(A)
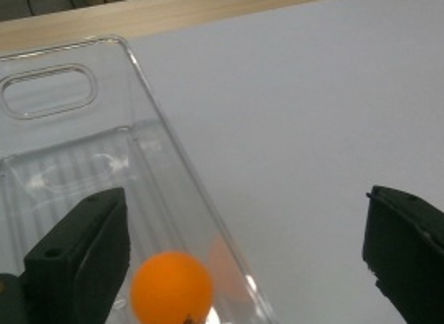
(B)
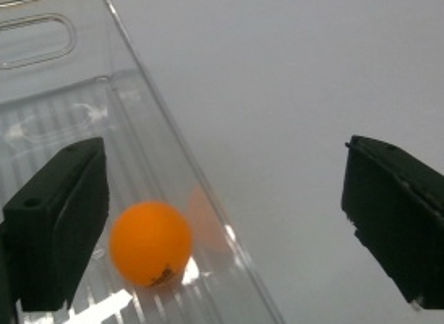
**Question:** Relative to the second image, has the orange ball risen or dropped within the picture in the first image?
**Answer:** Dropped.

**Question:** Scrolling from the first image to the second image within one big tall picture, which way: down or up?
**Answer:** Down.

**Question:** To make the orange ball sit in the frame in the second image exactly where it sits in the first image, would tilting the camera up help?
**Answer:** Yes.

